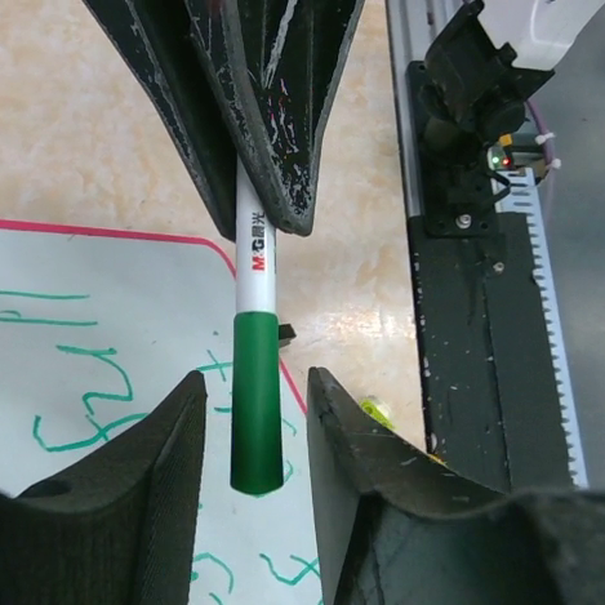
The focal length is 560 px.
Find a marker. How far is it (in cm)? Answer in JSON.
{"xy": [257, 400], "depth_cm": 13.1}
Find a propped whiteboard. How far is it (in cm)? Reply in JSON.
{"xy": [52, 321], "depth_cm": 30.0}
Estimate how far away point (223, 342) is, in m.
0.41
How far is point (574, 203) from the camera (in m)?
0.54
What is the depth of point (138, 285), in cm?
37.0
